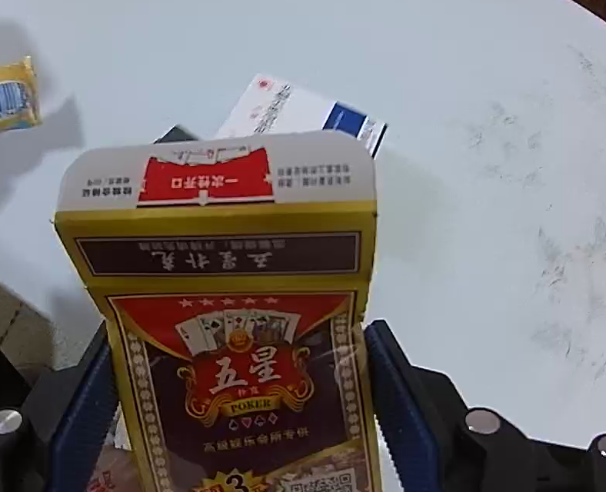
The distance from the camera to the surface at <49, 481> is 0.06 metres.
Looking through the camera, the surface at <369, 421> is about 0.11 metres away.
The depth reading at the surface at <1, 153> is 0.25 metres.
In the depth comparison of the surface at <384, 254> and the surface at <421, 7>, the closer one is the surface at <384, 254>.
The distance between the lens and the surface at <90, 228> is 0.08 metres.
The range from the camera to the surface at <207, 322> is 0.10 metres.
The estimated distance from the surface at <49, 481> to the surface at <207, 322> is 0.05 metres.
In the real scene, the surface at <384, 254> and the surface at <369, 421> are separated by 0.16 metres, point to point.
